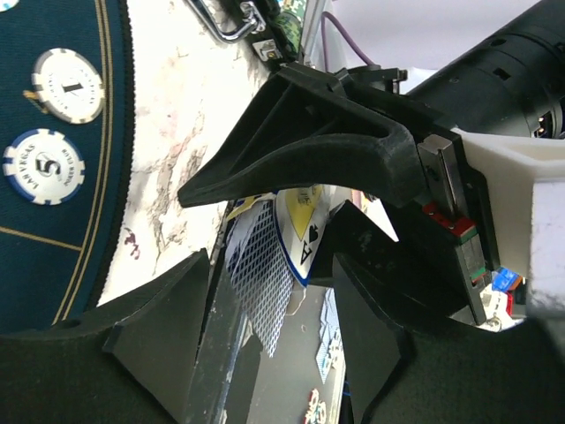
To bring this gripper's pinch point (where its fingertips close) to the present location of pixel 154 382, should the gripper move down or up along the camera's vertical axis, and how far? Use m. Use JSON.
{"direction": "down", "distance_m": 0.023}

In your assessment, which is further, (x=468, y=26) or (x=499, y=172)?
(x=468, y=26)

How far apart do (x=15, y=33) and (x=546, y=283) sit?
0.235 meters

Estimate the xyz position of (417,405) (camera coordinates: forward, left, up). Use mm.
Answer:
(61, -23, -34)

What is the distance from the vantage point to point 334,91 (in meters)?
0.127

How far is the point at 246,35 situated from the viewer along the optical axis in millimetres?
360

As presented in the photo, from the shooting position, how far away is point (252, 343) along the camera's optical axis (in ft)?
1.326

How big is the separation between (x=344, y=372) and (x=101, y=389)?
0.805 meters

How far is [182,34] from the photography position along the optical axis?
285mm

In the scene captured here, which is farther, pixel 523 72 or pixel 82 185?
pixel 82 185

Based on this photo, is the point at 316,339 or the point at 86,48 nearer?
the point at 86,48

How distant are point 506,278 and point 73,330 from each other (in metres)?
2.435

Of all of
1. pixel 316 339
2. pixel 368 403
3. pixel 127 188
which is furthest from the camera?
pixel 316 339

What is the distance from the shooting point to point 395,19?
0.636m

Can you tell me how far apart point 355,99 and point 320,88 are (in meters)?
0.026

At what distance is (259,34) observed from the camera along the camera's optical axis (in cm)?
35.4

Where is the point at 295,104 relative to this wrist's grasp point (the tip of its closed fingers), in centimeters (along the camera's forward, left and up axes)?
(0.1, -1.1, 6.7)

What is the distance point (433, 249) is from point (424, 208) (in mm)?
20

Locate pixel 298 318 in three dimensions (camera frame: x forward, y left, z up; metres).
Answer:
(0.533, -0.021, -0.157)

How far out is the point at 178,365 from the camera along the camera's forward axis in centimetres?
10.4

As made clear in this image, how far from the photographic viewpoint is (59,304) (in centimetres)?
19.3

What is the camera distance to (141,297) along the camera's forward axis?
0.093 meters

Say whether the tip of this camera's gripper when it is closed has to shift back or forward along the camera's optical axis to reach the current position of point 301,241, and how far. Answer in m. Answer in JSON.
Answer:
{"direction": "forward", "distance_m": 0.031}

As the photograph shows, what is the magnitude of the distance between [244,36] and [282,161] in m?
0.259

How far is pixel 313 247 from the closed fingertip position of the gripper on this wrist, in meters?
0.046

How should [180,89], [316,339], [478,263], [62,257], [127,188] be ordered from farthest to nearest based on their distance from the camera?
[316,339] > [180,89] > [127,188] > [62,257] > [478,263]

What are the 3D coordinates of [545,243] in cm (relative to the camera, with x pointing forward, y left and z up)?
(7.1, -5.4, -0.6)
